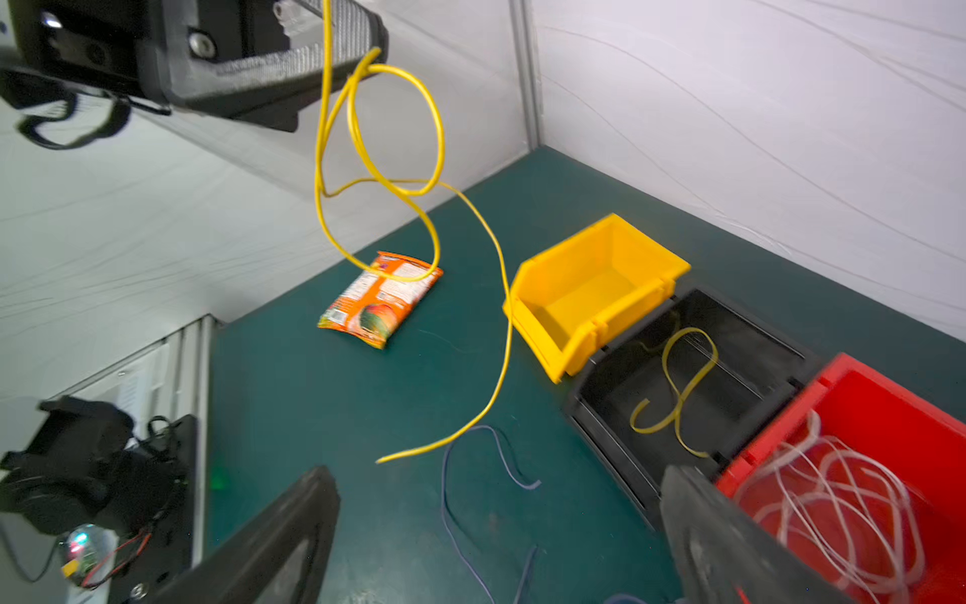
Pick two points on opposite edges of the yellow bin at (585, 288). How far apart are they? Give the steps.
Real span ≈ 19.0 cm
Edge pixels: (524, 338), (648, 237)
Apparent span = √((648 − 524)² + (338 − 237)²) = 160 px
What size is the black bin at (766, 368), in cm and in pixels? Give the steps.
Real span ≈ 19.7 cm
Edge pixels: (602, 462), (762, 324)
Apparent span = √((762 − 602)² + (462 − 324)²) = 211 px
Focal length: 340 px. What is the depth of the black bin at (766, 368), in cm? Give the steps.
Distance from the camera = focal length × real span / apparent span = 340 × 19.7 / 211 = 31.7 cm
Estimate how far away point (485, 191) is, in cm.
72.7
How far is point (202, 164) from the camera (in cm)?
50.0
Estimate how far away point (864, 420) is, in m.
0.276
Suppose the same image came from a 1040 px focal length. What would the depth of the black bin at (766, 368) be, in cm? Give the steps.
Distance from the camera = focal length × real span / apparent span = 1040 × 19.7 / 211 = 97.1 cm
